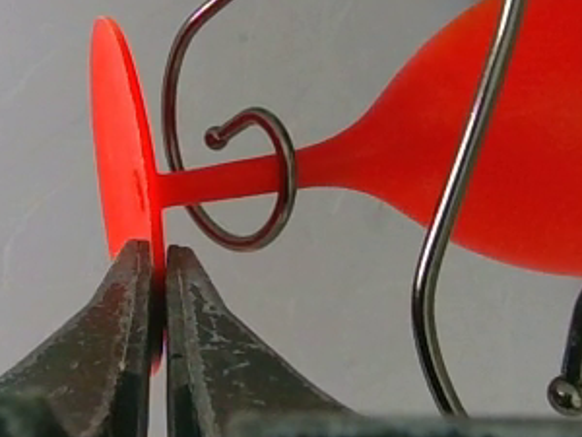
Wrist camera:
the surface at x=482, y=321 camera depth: 43.5 cm
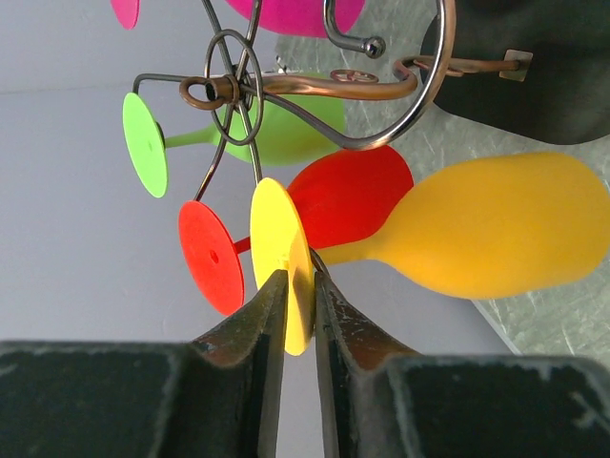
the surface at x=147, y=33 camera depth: 51.4 cm
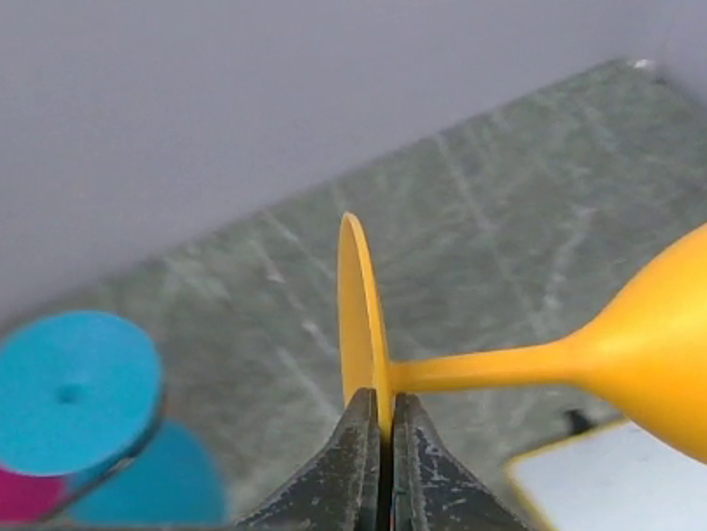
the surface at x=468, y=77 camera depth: 83.2 cm
